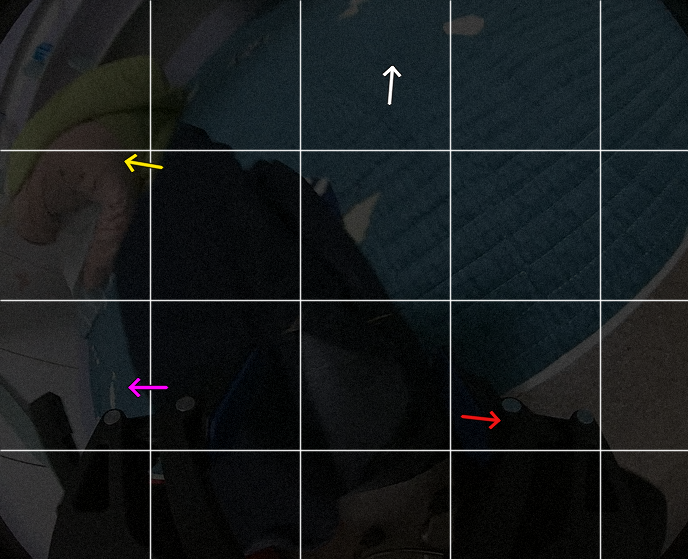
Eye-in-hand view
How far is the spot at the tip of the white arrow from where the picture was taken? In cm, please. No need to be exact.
Maybe 19 cm.
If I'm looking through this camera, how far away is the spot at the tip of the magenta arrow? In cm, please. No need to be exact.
Somewhere near 38 cm.
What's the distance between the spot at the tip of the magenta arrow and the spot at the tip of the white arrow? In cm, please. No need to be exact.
Estimated: 62 cm.
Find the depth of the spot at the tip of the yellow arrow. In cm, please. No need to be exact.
Close to 47 cm.
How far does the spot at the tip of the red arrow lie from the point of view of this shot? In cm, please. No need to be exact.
6 cm from the camera.
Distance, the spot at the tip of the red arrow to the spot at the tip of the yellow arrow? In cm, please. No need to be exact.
Best guess: 76 cm.
